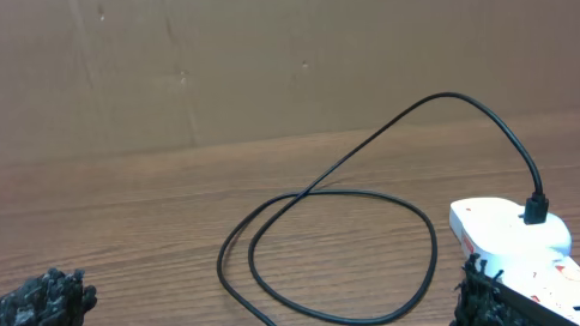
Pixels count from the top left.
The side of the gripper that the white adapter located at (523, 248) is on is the right.
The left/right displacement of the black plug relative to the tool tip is 19.0cm right.
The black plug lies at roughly 28.0cm from the camera.
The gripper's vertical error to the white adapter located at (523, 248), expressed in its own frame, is 10.7cm down.
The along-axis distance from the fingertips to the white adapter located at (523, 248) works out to 15.0cm.
